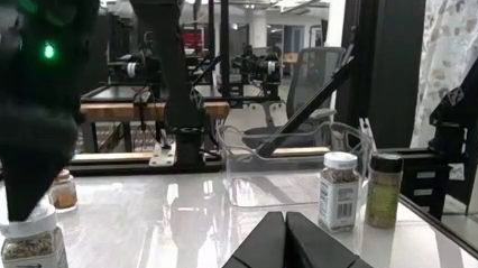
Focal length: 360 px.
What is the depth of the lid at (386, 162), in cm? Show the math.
Actual size ≈ 4.3 cm
Edge pixels: (371, 162), (402, 162)
Size in the image = 402 − 371 = 31 px
Distance from the camera = focal length × actual size / size in the image = 360 × 4.3 / 31 = 49.9 cm
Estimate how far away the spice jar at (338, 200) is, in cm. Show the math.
Actual size ≈ 11.5 cm
Edge pixels: (337, 231), (341, 153)
Size in the image = √((341 − 337)² + (231 − 153)²) = 78 px
Distance from the camera = focal length × actual size / size in the image = 360 × 11.5 / 78 = 53.1 cm
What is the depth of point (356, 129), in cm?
79.3
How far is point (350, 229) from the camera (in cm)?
53.3
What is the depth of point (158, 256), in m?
0.459
